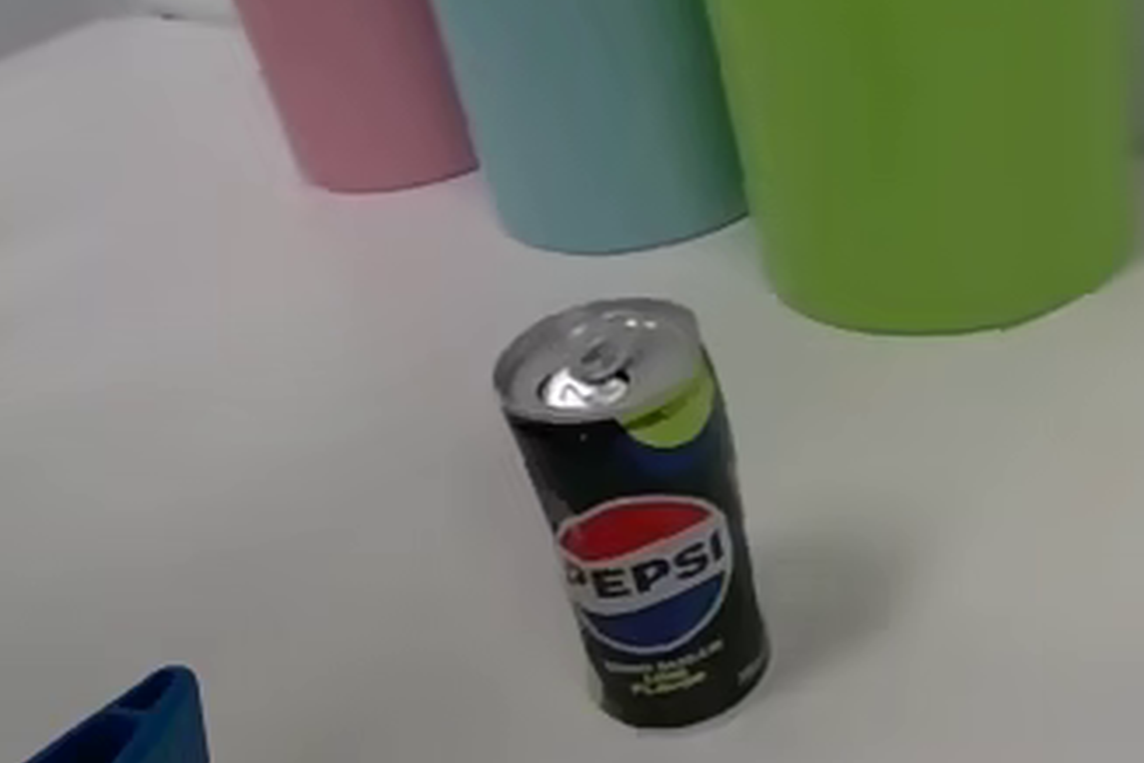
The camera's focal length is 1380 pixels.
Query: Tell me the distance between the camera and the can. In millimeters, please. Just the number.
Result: 315
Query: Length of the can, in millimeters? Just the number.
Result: 110
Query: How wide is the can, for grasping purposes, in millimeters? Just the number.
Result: 46
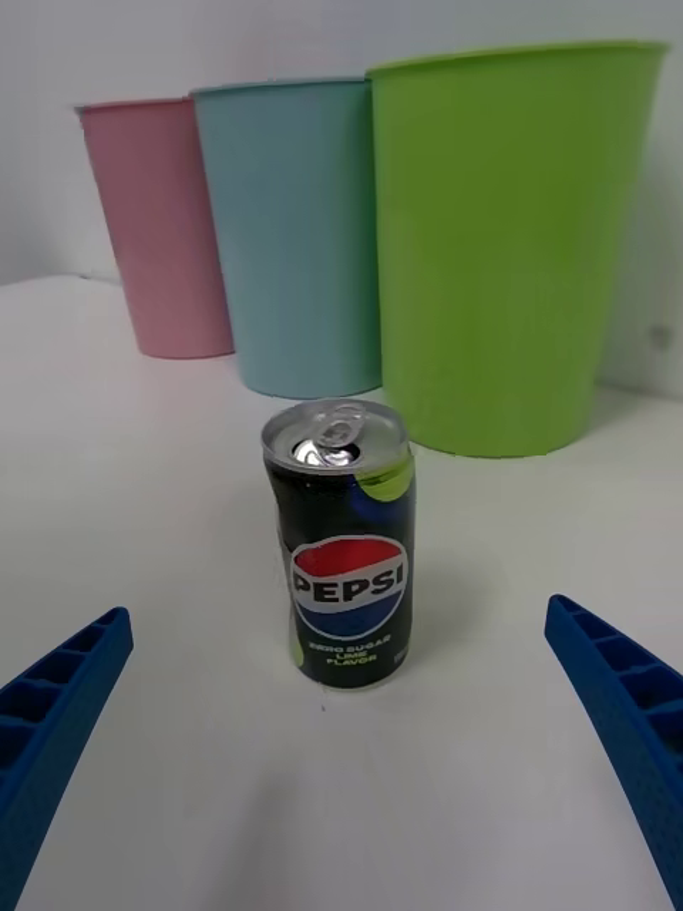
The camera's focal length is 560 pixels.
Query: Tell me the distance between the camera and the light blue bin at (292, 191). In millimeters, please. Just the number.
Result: 380
